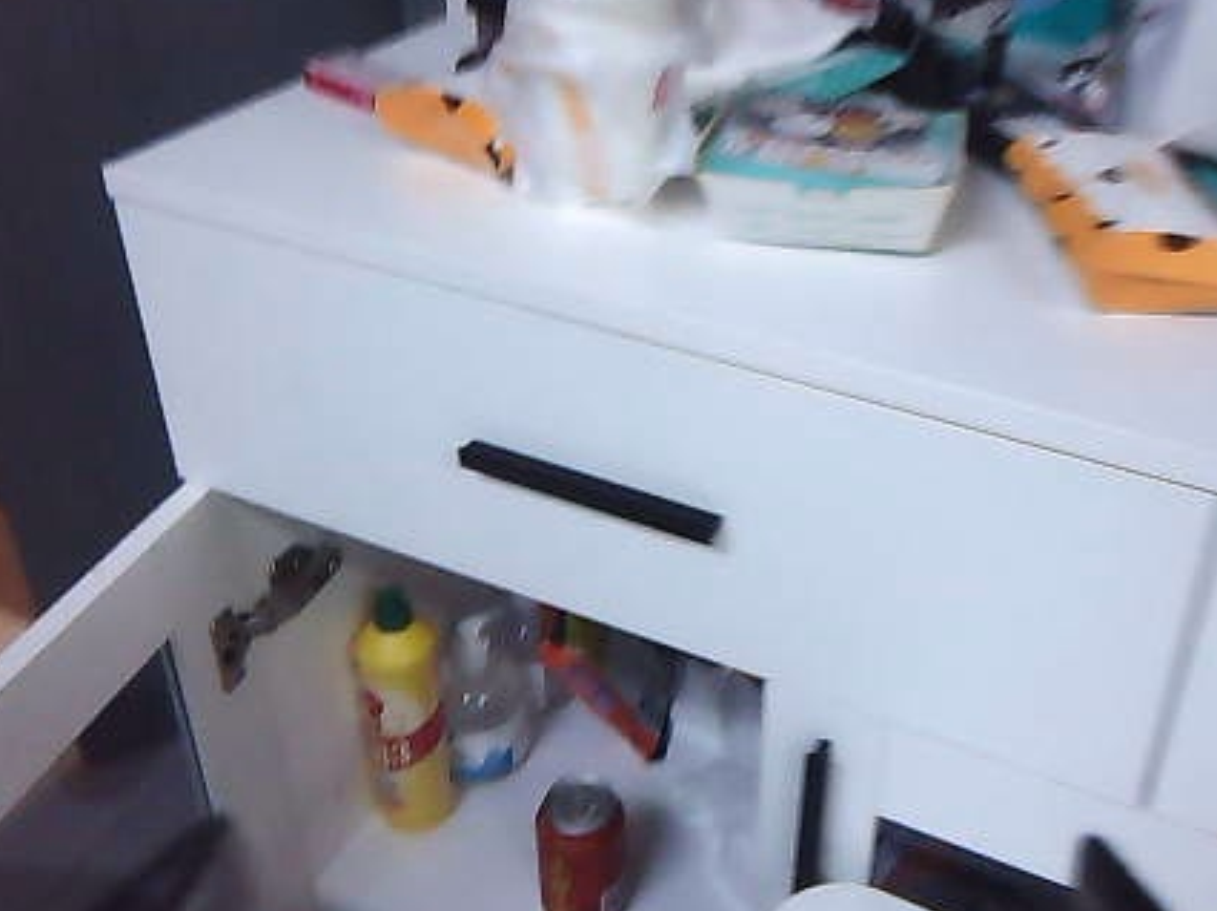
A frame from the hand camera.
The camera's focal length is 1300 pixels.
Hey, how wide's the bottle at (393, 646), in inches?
2.4 in
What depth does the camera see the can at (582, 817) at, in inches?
38.2 in
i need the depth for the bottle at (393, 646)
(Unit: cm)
98.5 cm
